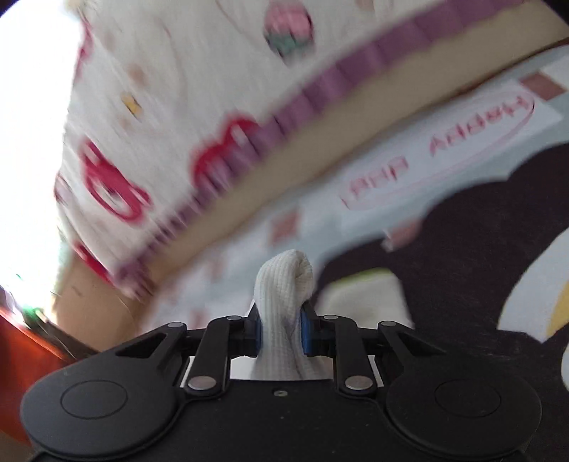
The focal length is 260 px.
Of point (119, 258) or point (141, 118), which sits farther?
point (119, 258)

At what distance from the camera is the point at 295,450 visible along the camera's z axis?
0.038 meters

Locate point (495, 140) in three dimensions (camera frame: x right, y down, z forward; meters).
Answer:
(0.212, -0.105, 0.185)

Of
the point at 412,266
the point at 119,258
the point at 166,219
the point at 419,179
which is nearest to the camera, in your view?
the point at 412,266

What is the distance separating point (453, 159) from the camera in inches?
8.71

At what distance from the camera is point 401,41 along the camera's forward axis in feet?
0.739

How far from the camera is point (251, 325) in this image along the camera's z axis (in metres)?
0.100

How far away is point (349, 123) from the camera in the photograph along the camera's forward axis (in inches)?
13.20

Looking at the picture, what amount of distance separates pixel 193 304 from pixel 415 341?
0.508 metres

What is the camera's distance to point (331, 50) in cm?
25.9

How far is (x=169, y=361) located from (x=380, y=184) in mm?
289

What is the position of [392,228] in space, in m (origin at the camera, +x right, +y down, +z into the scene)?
(0.105, -0.016, 0.242)

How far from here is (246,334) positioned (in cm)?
9.5

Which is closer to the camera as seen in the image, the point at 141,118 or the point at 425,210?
the point at 425,210

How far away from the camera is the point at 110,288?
33.46 inches

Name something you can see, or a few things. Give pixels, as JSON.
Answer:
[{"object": "cream garment", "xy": [285, 284]}]

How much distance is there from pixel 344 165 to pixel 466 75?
0.235 metres

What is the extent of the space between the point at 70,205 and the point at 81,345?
1.674 ft
